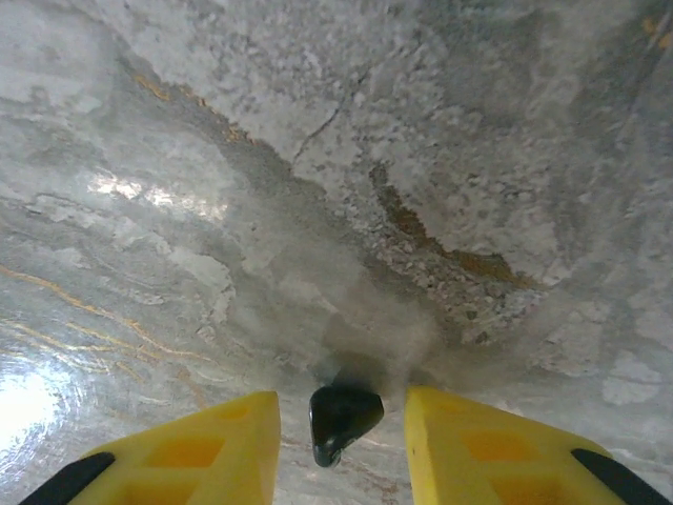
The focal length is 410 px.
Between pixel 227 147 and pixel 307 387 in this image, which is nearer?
pixel 227 147

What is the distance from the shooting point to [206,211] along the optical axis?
7.4 centimetres

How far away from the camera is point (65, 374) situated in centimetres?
10.4

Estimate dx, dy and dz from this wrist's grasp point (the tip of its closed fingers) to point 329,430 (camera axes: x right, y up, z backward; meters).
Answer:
(-0.003, -0.004, 0.003)

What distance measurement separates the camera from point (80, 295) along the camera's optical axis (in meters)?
0.088

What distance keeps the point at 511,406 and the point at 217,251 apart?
7.4cm

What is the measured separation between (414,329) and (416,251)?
1.9 cm

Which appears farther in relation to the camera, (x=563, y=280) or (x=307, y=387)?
(x=307, y=387)

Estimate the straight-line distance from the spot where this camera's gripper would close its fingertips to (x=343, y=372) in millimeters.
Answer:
8

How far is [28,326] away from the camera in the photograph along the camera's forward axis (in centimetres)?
9.6

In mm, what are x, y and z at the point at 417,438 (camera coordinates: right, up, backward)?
(15, -36, -79)

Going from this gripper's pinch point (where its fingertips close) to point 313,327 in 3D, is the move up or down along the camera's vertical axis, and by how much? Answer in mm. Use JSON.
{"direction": "up", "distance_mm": 20}

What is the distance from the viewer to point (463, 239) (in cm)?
7.2

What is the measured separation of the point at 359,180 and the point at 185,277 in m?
0.041

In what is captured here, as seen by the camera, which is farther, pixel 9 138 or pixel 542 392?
pixel 542 392

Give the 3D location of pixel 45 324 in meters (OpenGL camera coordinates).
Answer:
(-0.068, -0.017, -0.095)

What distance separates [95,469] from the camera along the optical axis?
60 millimetres

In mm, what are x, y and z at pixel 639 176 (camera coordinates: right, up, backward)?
(46, 12, -63)

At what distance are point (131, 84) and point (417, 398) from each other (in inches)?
2.99

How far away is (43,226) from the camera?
79 mm

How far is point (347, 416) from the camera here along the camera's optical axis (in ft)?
0.295

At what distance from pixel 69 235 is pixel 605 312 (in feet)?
0.342

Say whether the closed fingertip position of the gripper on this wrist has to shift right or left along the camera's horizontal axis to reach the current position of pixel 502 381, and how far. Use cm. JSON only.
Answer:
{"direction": "right", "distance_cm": 3.5}

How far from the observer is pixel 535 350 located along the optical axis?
0.084 meters

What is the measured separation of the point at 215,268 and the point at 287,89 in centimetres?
3.8
